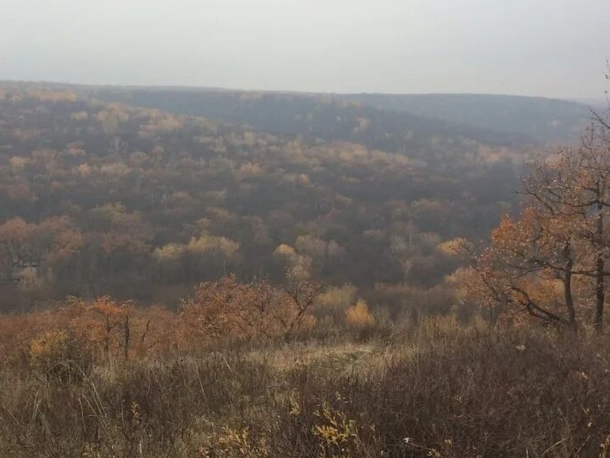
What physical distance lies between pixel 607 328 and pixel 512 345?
11.4ft

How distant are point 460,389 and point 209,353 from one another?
4.65 meters

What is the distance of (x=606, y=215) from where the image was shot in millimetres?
17945

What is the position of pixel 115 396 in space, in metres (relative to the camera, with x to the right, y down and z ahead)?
(-1.77, 1.57, 5.37)

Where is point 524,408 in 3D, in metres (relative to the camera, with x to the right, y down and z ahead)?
(1.41, 1.20, 4.30)

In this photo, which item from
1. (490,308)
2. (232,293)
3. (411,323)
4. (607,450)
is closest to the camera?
(607,450)

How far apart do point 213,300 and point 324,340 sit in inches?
1552

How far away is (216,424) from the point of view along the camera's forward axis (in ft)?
15.3

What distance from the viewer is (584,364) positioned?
5.68 metres

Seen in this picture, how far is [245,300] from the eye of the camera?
49993 millimetres

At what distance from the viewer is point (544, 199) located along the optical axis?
750 inches

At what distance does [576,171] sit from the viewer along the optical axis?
59.2ft

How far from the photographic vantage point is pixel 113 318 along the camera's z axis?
52.7 metres

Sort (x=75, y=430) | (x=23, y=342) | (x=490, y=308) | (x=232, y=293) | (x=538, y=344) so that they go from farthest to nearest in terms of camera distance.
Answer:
(x=232, y=293) → (x=23, y=342) → (x=490, y=308) → (x=538, y=344) → (x=75, y=430)

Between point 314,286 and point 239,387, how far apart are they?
109 feet

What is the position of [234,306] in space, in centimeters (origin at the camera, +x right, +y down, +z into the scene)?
(-581, 627, 4770)

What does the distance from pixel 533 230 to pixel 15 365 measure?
54.1 feet

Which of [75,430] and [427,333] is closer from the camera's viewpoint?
[75,430]

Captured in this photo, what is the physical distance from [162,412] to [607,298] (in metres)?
17.7

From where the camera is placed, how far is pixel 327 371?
6.72 m

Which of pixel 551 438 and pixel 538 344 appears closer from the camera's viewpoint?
pixel 551 438

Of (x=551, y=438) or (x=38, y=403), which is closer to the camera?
(x=551, y=438)

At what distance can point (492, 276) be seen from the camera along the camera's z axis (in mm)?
19939
